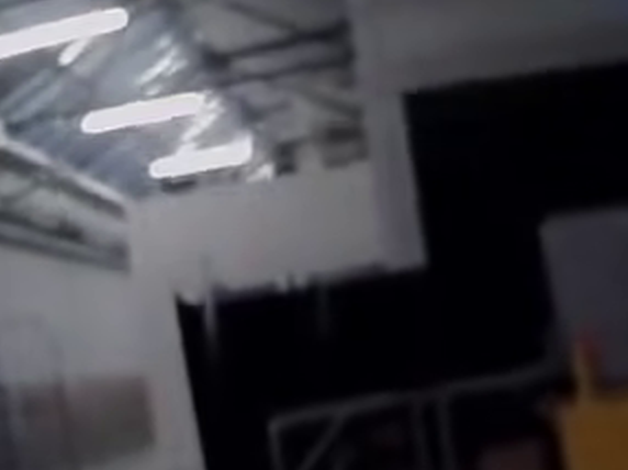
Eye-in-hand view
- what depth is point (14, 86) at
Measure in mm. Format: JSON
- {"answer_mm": 8610}
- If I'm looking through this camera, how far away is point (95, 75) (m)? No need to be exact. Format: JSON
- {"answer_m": 8.67}
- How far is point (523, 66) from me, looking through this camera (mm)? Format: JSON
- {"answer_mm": 6975}
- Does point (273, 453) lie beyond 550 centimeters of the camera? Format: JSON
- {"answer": true}
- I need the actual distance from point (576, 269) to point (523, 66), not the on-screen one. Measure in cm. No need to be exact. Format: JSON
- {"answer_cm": 124}
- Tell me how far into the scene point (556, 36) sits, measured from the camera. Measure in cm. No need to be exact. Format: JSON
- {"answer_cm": 693}
